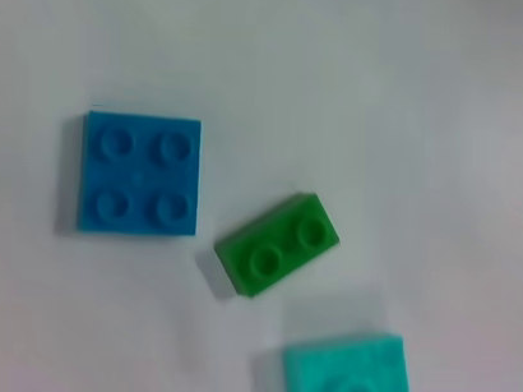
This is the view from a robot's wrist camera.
Estimate the physical length of the green block seen at (277, 244) from the picture.
Looks like 3.2 centimeters.

From this photo, how wide is the blue block seen at (139, 171)?
Around 3.2 centimeters across.

Judging by the image, how wide do you think the green block seen at (277, 244) is?
About 1.7 centimeters.

Measure the teal block seen at (345, 365) to the green block seen at (277, 244), straight line.
It's about 4.0 centimeters.

In this picture, how far from the camera is the green block seen at (277, 244)?
Roughly 21.2 centimeters from the viewpoint.

How far is the teal block seen at (345, 365) from me, looking through this camera?
It's about 21.8 centimeters away.

